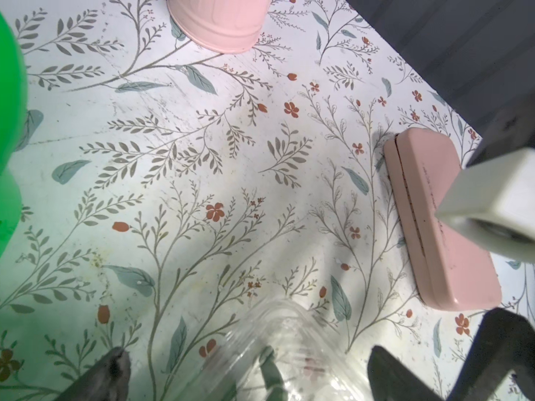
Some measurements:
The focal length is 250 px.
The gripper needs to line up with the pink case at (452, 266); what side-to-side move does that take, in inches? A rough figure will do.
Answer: 7 in to the right
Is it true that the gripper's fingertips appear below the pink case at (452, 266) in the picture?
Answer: yes
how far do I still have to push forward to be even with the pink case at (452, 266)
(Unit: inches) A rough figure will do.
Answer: roughly 4 in
